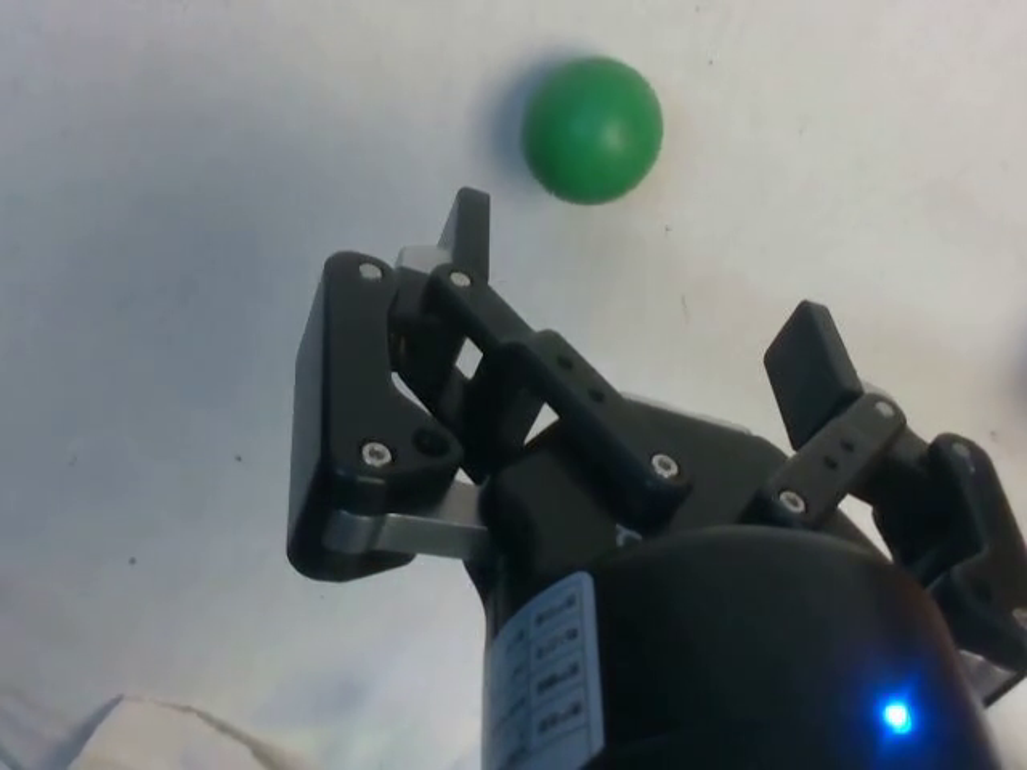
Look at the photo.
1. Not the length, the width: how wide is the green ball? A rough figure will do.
4 cm
